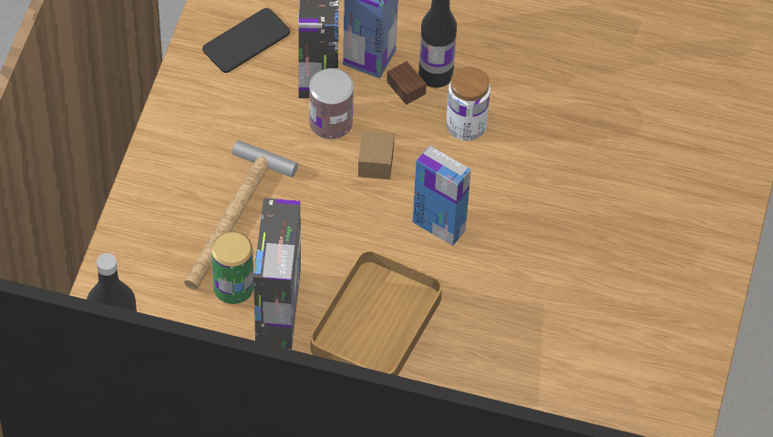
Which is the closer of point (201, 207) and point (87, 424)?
point (87, 424)

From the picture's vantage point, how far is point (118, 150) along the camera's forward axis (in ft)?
17.80

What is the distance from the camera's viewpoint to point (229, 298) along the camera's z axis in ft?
14.55

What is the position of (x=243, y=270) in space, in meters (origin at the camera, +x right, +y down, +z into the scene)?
(-0.228, 0.084, 4.378)

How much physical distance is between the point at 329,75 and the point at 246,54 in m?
0.21

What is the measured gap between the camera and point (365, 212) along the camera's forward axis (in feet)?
14.96

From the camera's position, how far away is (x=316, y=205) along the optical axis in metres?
4.57

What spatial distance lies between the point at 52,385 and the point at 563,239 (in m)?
0.93

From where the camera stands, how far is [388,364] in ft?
14.42

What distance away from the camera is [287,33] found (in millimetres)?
4758

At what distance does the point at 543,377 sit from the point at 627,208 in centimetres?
36.2

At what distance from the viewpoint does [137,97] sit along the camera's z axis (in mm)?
5473

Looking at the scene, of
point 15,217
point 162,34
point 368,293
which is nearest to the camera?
point 368,293

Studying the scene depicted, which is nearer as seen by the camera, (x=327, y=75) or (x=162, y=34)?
(x=327, y=75)

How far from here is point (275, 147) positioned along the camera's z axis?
15.191ft

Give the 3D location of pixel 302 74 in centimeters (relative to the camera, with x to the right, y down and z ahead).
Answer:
(-14.3, -24.4, 463.2)

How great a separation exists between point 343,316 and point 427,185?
0.25m
